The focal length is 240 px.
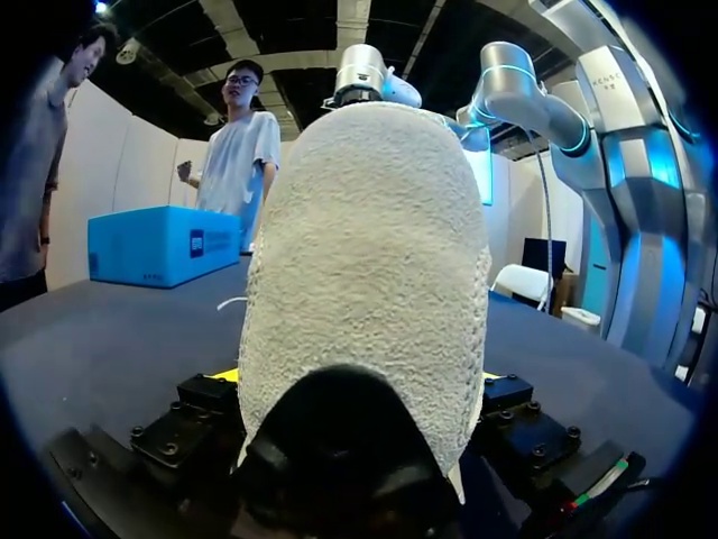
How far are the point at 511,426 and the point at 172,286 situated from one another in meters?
0.45

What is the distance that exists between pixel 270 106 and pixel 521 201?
471.5 centimetres

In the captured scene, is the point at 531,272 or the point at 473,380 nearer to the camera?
the point at 473,380

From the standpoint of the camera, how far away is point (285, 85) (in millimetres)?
3118

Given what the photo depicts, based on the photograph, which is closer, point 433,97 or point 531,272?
point 531,272

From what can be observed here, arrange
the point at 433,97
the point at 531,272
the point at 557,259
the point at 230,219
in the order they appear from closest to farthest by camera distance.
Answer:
the point at 230,219 → the point at 531,272 → the point at 557,259 → the point at 433,97

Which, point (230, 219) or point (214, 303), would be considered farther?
point (230, 219)

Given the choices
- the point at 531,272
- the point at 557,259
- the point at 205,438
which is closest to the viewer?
the point at 205,438

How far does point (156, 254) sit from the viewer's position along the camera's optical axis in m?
0.30

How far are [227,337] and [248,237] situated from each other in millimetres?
958

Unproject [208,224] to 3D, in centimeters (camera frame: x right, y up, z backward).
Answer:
(-33.0, 11.3, -44.3)

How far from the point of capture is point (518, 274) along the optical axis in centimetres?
106.6

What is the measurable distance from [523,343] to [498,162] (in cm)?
260.9

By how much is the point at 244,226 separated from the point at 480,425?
109.9 cm

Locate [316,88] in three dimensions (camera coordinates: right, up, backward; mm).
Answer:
(-739, 3450, -3341)

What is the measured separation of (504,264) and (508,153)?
2.62 meters

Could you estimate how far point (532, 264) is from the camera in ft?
6.73

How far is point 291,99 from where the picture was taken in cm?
354.1

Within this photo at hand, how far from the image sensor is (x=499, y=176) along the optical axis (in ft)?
6.73

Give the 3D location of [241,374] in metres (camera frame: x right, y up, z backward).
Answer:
(-0.030, -0.026, -0.052)

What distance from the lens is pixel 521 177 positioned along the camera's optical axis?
6.889ft

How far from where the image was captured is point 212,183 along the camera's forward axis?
0.86 m

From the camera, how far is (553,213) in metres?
2.09
